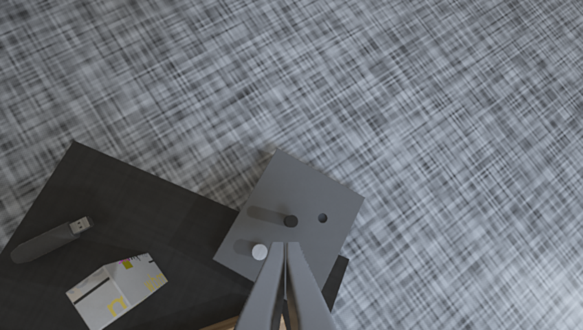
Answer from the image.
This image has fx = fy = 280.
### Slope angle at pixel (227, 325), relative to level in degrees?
90

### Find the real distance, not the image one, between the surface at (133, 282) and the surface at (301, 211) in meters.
0.12

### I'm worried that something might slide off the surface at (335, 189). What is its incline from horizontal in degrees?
0

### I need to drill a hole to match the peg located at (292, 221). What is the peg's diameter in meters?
0.01

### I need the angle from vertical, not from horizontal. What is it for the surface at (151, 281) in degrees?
0

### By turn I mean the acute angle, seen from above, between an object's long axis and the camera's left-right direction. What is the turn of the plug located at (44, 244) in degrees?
29

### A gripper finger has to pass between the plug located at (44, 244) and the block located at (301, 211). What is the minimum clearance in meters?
0.10

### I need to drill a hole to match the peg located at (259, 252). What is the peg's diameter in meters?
0.01

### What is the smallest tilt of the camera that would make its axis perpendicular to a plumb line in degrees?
76

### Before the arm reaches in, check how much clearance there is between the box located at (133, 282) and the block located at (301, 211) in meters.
0.04

